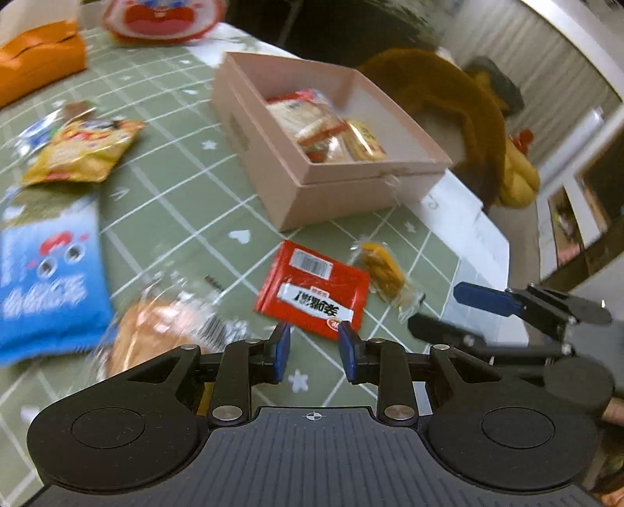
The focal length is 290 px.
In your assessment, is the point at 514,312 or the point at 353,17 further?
the point at 353,17

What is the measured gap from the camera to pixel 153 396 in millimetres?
61

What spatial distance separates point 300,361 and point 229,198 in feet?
0.453

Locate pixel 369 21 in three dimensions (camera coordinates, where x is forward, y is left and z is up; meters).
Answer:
(1.454, -0.383, 1.580)

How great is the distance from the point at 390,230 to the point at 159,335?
0.228m

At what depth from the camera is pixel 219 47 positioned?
0.388 meters

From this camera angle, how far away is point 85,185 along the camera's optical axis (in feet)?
0.539

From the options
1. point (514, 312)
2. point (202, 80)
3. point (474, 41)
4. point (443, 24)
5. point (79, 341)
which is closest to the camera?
point (79, 341)

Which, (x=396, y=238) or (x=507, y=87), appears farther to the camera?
(x=507, y=87)

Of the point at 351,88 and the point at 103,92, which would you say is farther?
the point at 351,88

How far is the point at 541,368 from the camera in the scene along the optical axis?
0.348 ft

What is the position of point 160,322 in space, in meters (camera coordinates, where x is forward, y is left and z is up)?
(0.124, 0.072, -0.031)

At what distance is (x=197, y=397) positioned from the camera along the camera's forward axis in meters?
0.081

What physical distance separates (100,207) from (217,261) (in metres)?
0.106

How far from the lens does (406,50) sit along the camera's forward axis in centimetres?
61.0

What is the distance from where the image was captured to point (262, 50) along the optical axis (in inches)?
16.48

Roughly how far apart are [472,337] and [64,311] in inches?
9.28

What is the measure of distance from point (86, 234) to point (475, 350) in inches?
9.72

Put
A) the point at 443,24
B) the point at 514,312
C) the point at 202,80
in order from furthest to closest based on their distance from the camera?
the point at 443,24 > the point at 202,80 > the point at 514,312

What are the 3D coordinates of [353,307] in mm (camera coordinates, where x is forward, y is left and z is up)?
(209, -30, -36)

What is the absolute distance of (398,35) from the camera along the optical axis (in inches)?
55.82

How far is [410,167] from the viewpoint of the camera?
24.6cm

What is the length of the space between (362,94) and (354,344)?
0.359 m
